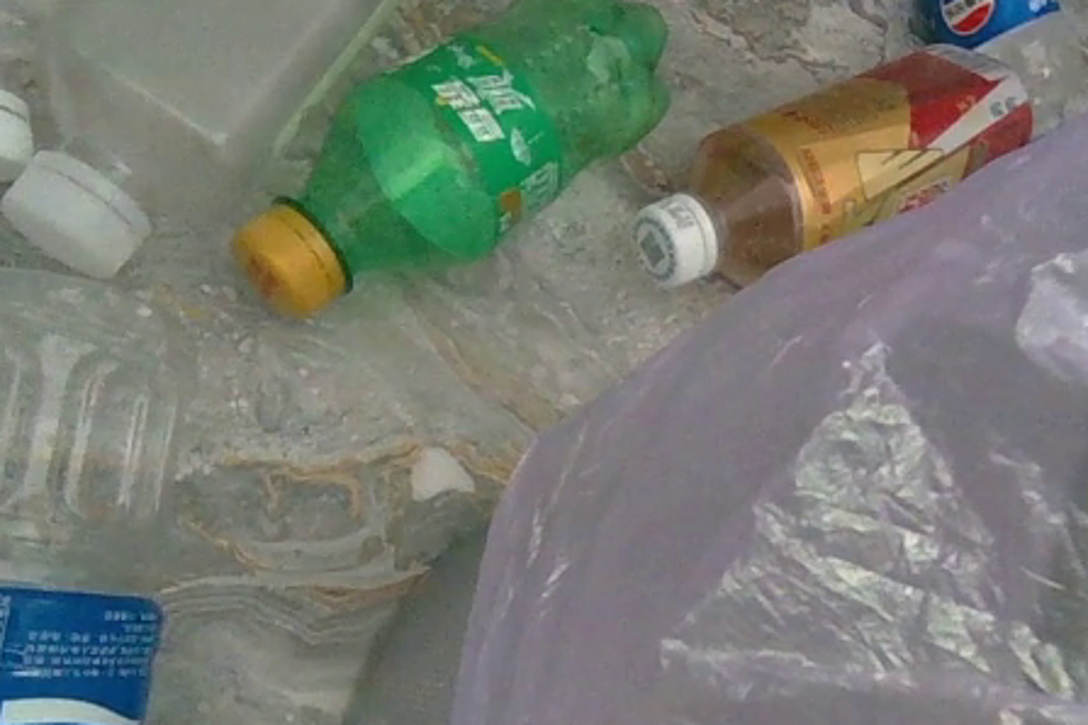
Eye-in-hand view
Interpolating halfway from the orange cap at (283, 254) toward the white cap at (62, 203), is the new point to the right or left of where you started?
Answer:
left
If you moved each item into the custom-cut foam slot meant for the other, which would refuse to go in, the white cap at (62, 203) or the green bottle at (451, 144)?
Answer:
the green bottle
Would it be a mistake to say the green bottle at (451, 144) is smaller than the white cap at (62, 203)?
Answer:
yes
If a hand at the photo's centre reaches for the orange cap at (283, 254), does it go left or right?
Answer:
left
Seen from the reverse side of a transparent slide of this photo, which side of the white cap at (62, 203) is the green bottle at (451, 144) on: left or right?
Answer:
left
